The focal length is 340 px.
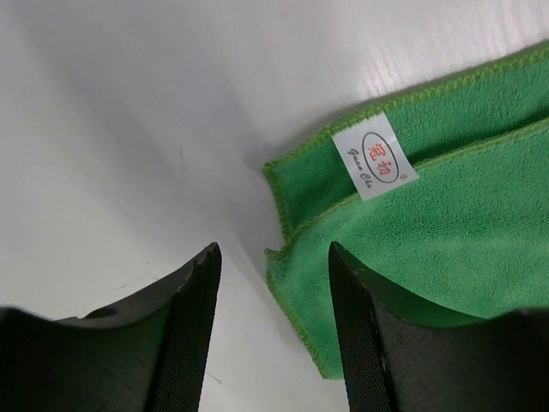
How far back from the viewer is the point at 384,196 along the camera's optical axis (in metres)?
0.160

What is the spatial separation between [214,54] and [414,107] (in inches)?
3.47

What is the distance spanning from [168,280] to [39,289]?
0.181m

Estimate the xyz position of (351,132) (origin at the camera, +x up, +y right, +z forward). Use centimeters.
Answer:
(3.2, 3.2, 14.7)

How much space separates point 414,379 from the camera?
0.198 ft

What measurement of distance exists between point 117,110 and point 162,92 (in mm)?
25

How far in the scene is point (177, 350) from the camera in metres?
0.085

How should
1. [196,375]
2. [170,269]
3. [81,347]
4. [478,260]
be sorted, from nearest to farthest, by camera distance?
[81,347], [196,375], [478,260], [170,269]

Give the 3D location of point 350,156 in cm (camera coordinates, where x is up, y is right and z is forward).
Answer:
(2.2, 3.2, 15.0)

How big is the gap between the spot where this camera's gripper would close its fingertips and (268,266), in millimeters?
45

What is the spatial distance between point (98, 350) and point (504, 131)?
0.165 meters

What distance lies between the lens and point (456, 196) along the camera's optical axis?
16.0cm

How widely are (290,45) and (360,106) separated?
39 mm

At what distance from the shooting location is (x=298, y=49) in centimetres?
13.7

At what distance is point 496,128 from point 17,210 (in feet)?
0.829

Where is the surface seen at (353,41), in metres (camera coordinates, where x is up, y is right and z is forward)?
(0.066, 0.030, 0.133)

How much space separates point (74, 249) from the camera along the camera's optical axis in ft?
0.662

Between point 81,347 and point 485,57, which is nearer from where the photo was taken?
point 81,347

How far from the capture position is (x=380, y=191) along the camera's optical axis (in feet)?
0.490

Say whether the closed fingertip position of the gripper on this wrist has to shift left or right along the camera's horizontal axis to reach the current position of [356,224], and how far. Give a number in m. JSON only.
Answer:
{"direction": "right", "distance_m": 0.041}

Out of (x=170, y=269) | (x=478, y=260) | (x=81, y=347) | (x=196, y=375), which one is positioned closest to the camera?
(x=81, y=347)

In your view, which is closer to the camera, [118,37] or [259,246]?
[118,37]

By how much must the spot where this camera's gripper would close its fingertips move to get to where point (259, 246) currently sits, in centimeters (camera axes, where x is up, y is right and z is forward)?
(-0.5, -0.9, 3.8)

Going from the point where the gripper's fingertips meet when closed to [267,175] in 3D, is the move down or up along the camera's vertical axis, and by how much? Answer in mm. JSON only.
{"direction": "up", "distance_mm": 33}

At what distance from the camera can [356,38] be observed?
0.133 metres

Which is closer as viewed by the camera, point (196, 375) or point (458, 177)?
point (196, 375)

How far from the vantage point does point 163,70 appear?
14.6cm
